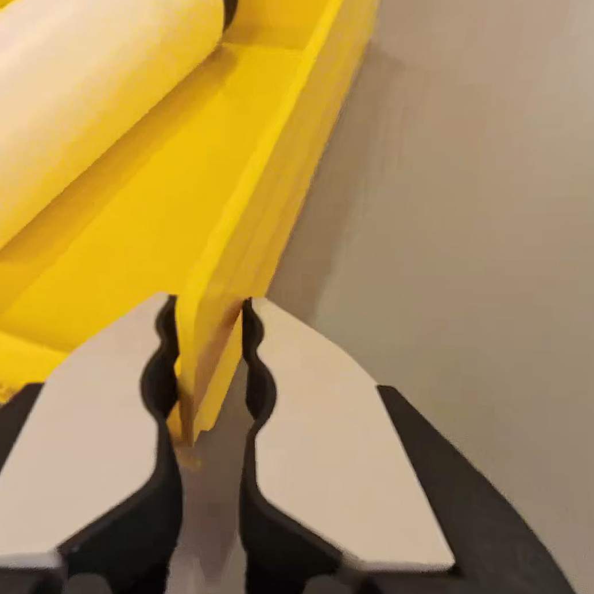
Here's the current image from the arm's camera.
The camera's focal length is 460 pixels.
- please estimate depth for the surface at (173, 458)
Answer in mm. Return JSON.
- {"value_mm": 73}
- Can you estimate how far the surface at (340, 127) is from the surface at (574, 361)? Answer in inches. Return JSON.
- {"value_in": 6.2}
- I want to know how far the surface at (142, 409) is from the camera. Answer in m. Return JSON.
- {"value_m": 0.081}
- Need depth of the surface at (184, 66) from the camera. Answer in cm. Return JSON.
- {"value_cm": 24.8}
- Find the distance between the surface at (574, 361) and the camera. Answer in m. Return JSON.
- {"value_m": 0.191}
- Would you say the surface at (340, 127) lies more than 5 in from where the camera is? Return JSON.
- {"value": true}
